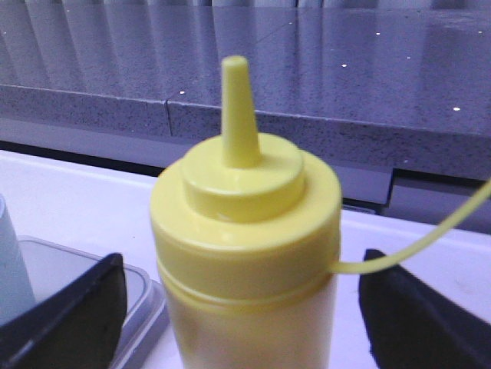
Straight-line range from the fingertips to the bottle located at [246, 211]: 1.0 inches.
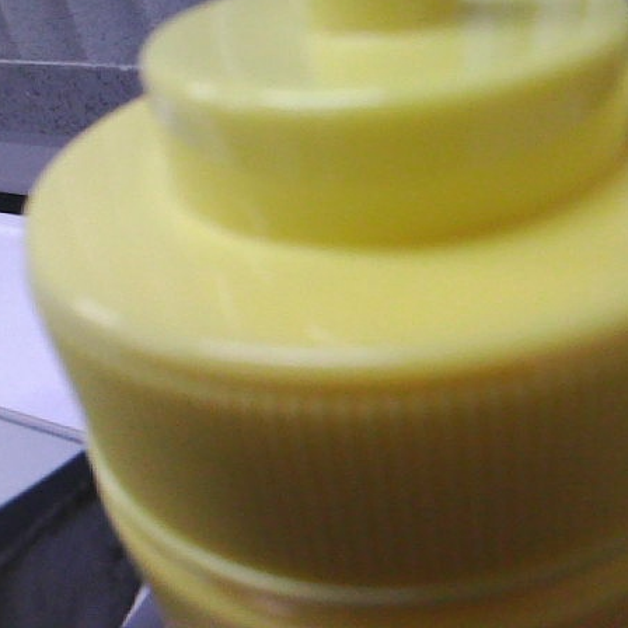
Straight-line range from the fingertips to the bottle: 2.8 inches.
